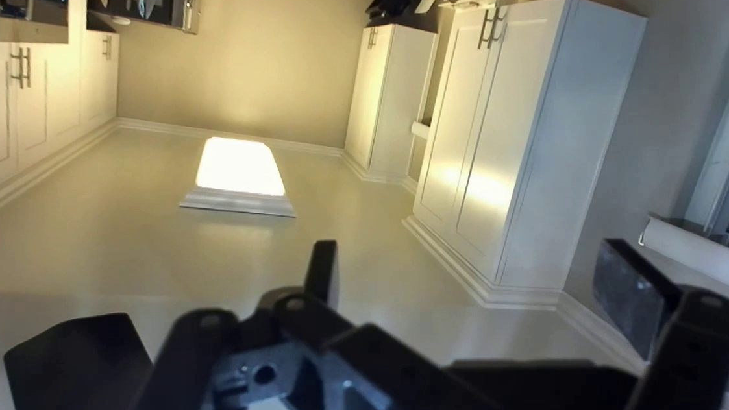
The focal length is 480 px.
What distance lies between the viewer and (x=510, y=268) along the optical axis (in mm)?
1807

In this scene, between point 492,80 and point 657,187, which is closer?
point 657,187

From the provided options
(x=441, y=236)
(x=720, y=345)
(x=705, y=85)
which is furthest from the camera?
(x=441, y=236)

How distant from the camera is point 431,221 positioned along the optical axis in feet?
7.95

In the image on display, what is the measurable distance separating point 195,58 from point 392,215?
2198 mm

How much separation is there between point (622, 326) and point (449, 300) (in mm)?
1712

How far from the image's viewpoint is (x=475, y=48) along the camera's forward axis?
2.16 meters

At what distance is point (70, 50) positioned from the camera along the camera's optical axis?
2722 mm

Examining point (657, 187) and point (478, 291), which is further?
point (478, 291)

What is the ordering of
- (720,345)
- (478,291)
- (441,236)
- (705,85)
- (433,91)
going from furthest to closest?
1. (433,91)
2. (441,236)
3. (478,291)
4. (705,85)
5. (720,345)

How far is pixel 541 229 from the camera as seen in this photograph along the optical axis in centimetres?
178.7

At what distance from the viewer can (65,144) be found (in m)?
2.68

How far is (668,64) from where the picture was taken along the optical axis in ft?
5.09

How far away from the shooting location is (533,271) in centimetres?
183.2

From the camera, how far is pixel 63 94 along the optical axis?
2654mm

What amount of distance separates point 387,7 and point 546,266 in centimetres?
290.2

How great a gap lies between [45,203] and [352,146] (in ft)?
8.30

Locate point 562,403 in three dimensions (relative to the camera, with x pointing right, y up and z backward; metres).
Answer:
(0.036, -0.036, -0.085)

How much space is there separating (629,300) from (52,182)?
2616 millimetres

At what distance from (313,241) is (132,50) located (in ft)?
8.42

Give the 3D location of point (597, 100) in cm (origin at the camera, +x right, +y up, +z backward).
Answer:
(83.8, 37.4, -169.1)

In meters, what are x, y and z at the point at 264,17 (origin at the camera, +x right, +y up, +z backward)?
(-0.809, 1.525, -3.945)

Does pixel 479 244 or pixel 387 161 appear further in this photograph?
pixel 387 161
